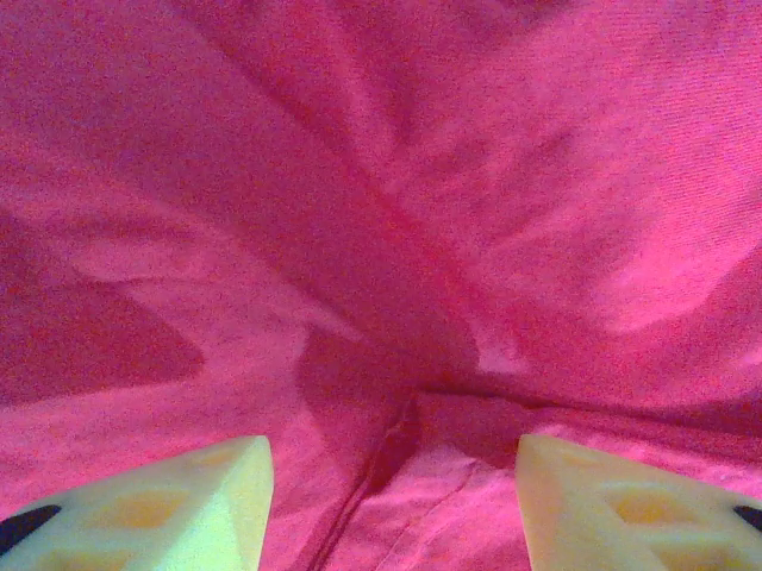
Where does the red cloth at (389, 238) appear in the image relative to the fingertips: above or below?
above
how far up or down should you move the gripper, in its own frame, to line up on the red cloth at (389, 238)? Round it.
up by 4cm
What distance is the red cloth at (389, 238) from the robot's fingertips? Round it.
4cm
